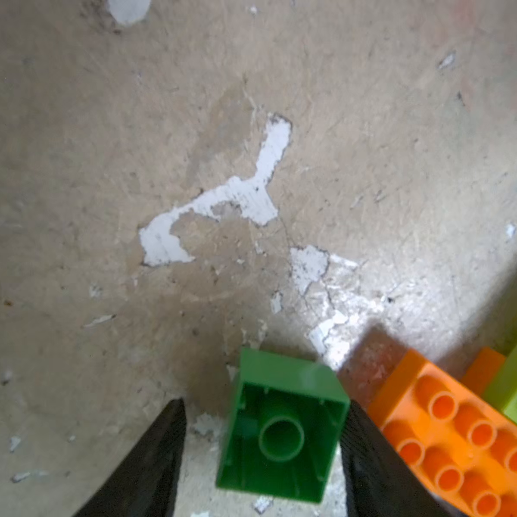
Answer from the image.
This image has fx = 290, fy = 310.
> Side offset from my fingertips to the dark green square brick near [281, 441]?
0.2 in to the right
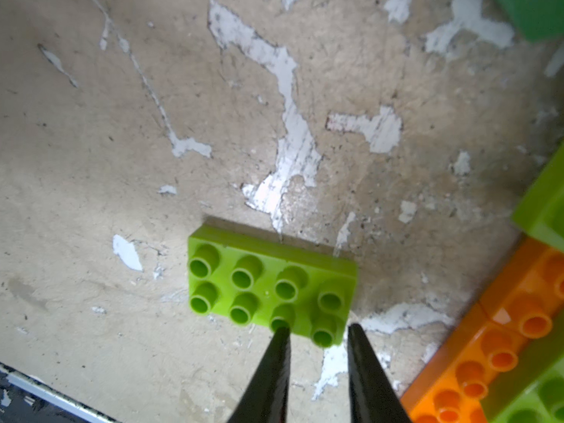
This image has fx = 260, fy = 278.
> Side offset from my fingertips to the dark green brick near [547, 2]?
1) 1.8 in to the left
2) 1.8 in to the right
2)
